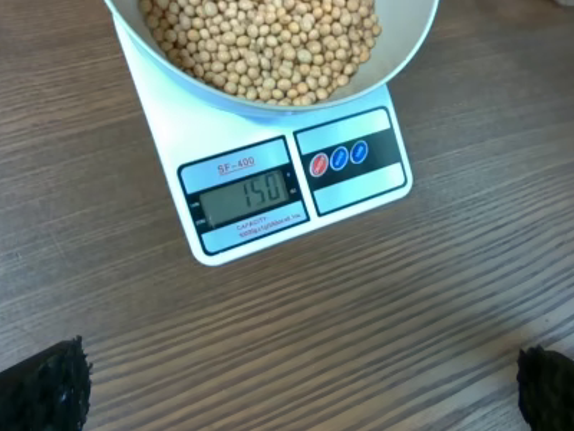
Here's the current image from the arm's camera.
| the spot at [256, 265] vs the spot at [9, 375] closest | the spot at [9, 375] |
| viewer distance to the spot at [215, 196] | 11.0 in |
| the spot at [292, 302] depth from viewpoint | 11.9 in |
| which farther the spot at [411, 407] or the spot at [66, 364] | the spot at [411, 407] |
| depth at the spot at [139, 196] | 11.3 in |
